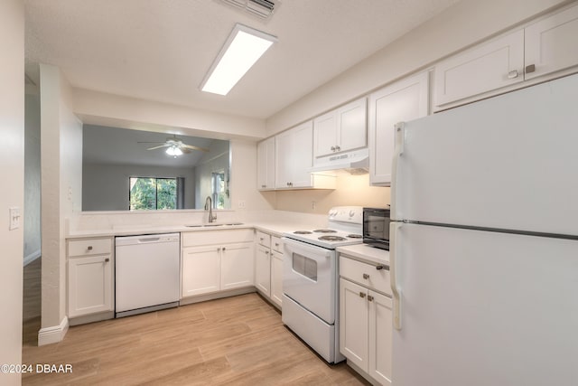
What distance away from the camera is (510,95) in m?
0.87

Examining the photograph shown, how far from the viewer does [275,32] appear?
1.82 meters

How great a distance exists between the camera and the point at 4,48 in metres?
1.29

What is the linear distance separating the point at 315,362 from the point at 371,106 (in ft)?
6.95

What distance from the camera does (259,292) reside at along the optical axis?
11.3 ft

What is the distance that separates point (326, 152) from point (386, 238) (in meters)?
1.13

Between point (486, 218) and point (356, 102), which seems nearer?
point (486, 218)

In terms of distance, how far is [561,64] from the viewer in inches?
46.1

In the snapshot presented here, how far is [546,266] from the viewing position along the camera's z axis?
79cm

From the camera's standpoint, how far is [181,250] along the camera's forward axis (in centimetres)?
304

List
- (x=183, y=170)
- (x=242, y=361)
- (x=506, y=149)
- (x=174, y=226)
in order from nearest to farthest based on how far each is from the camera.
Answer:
(x=506, y=149), (x=242, y=361), (x=174, y=226), (x=183, y=170)

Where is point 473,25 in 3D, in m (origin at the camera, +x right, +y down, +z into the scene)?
(1.06, -0.96, 1.46)

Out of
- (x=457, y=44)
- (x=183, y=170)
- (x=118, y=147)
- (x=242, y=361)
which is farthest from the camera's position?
(x=183, y=170)

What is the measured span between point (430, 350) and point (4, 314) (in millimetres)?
2049

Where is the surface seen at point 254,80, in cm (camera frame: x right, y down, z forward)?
(-35, -113, 257)

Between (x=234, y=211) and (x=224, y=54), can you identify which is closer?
(x=224, y=54)

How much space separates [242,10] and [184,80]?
1234 millimetres

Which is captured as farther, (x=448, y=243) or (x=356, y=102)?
(x=356, y=102)

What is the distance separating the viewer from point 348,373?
1892 millimetres

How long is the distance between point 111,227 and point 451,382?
11.6 ft

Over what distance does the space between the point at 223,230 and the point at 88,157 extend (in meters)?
4.46

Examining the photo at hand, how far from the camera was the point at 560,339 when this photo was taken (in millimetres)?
757

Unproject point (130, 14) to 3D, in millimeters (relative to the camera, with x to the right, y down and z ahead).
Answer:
(-1028, -1160, 1653)
